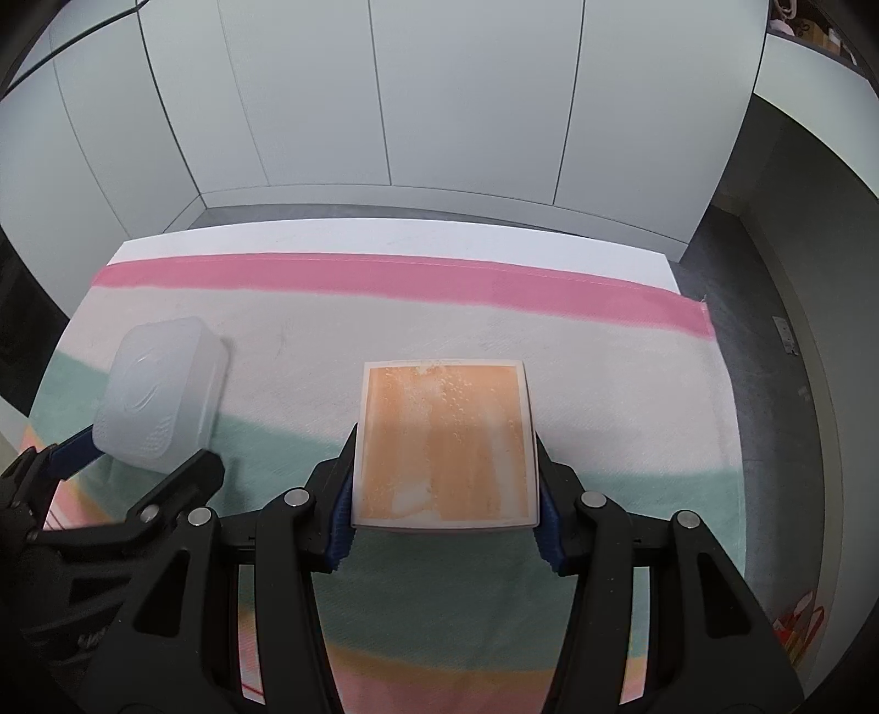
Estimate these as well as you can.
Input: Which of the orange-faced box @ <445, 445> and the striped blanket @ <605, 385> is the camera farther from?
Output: The striped blanket
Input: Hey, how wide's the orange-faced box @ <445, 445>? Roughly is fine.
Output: Approx. 49 mm
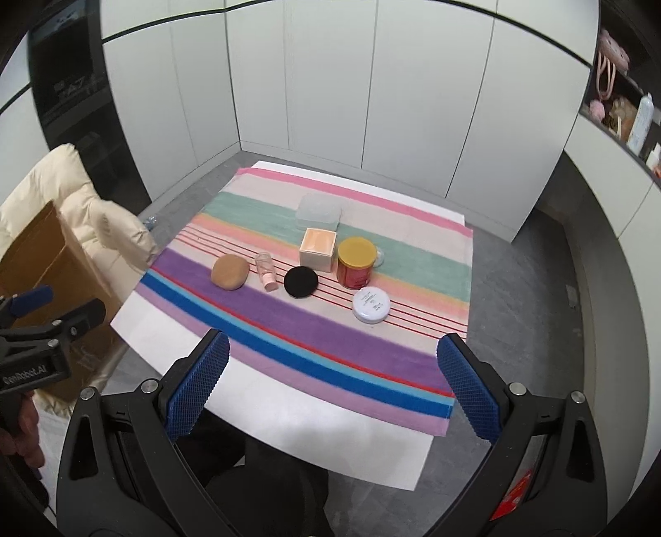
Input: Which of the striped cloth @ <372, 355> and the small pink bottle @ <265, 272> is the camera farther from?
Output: The small pink bottle
